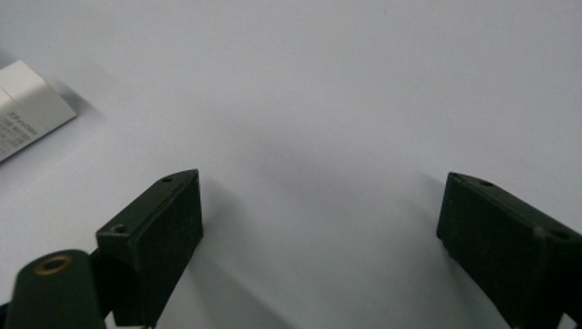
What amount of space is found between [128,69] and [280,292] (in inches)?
4.70

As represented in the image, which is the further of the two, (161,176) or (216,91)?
(216,91)

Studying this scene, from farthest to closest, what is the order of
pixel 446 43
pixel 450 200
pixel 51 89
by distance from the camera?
pixel 446 43
pixel 51 89
pixel 450 200

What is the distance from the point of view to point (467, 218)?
0.08 metres

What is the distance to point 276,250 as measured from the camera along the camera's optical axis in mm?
97

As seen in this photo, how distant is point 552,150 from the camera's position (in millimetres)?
117

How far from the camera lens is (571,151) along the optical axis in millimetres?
116

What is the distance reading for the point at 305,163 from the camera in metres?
0.11

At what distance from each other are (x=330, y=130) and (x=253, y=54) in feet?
0.18

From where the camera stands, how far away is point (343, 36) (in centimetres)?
14.9

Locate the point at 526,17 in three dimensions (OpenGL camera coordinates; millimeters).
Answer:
(125, 78, -157)

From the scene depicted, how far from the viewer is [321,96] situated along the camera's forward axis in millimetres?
129

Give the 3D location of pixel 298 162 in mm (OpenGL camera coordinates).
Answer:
(3, 1, -113)

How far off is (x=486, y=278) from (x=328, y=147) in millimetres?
66

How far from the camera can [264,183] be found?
10.9 centimetres

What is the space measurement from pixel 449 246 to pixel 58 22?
0.672 feet

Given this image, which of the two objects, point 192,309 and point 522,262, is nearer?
point 522,262
